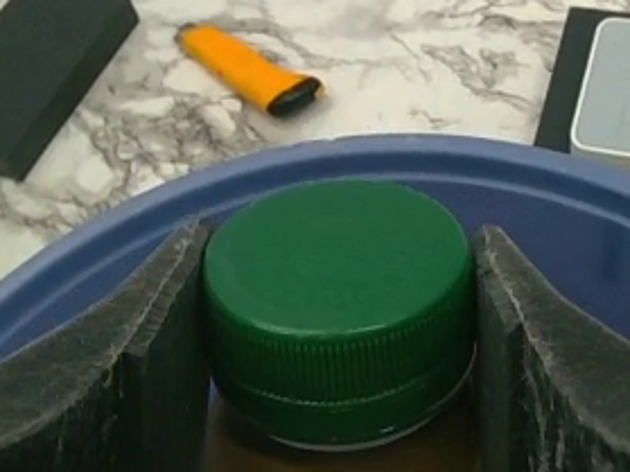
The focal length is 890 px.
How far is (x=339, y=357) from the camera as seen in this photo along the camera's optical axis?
0.374ft

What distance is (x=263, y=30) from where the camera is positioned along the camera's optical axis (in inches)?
25.44

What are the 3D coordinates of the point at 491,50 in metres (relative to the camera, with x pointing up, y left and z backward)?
(0.127, -0.120, -0.590)

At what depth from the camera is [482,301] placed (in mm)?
122

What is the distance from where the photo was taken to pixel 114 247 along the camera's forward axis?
0.227m

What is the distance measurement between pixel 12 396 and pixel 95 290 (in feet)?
0.482

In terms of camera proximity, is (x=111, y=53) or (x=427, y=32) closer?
(x=427, y=32)

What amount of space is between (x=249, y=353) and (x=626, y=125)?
0.408 m

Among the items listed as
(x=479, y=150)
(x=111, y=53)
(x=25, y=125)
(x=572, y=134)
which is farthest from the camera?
(x=111, y=53)

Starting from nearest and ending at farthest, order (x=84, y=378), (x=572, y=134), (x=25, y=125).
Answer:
(x=84, y=378), (x=572, y=134), (x=25, y=125)

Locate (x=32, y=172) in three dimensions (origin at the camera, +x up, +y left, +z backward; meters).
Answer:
(0.044, 0.191, -0.618)

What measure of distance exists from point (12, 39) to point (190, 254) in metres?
0.586

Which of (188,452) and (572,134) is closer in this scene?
(188,452)

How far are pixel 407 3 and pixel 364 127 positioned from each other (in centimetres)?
11.8

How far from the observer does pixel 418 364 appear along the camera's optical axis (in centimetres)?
11.7

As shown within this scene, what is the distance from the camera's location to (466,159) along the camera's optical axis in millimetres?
213

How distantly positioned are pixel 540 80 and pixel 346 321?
1.602 feet

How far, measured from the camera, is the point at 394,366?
0.116 m

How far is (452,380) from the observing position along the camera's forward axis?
0.123m

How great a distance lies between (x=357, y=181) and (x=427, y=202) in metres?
0.012

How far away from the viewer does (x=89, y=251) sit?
0.740 ft

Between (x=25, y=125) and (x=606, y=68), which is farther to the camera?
(x=25, y=125)

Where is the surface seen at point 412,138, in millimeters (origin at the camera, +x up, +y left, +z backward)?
(24, -24, -218)
